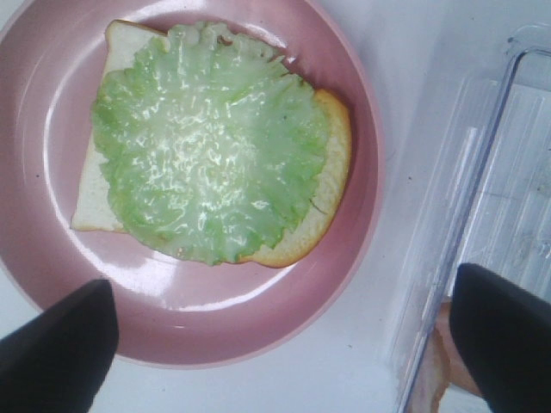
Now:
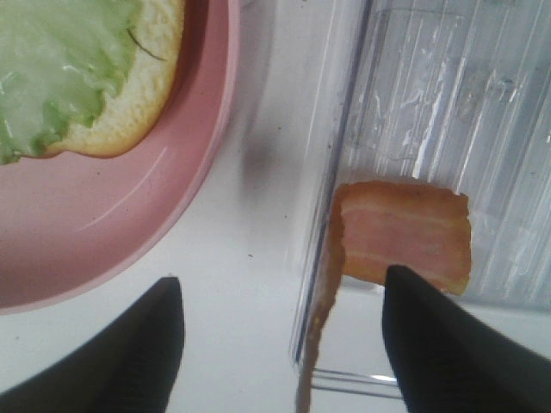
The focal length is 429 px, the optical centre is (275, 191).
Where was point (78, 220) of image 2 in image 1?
[239, 305]
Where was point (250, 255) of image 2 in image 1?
[349, 346]
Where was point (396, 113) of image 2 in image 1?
[466, 256]
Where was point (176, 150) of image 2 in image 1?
[317, 266]
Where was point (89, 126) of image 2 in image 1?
[273, 248]
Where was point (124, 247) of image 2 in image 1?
[275, 329]
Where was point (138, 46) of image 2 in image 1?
[311, 204]
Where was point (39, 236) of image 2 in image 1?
[210, 313]
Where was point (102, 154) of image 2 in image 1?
[275, 266]
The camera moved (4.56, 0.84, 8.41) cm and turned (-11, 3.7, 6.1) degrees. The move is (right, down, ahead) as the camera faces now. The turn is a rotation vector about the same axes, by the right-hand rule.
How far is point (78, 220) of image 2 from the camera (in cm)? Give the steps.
Match in image 1: (239, 305)
Lens distortion: small
Without the rotation = (239, 305) rotated by (11, -3.7, -6.1) degrees = (220, 225)
Shift in x = 220 - 78 = 142 px
Pixels from centre = 220 - 275 = -55 px
Depth = (focal length * move right - pixels from centre * move ahead) / shift = (429 * 4.56 - (-55) * 8.41) / 142 = (1956.24 - (-462.55)) / 142 = 2418.79 / 142 = 17.0 cm
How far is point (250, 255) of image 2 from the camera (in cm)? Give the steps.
Match in image 1: (349, 346)
Lens distortion: small
Without the rotation = (349, 346) rotated by (11, -3.7, -6.1) degrees = (329, 250)
Shift in x = 329 - 250 = 79 px
Pixels from centre = 329 - 275 = 54 px
Depth = (focal length * move right - pixels from centre * move ahead) / shift = (429 * 4.56 - 54 * 8.41) / 79 = (1956.24 - 454.14) / 79 = 1502.1 / 79 = 19.0 cm
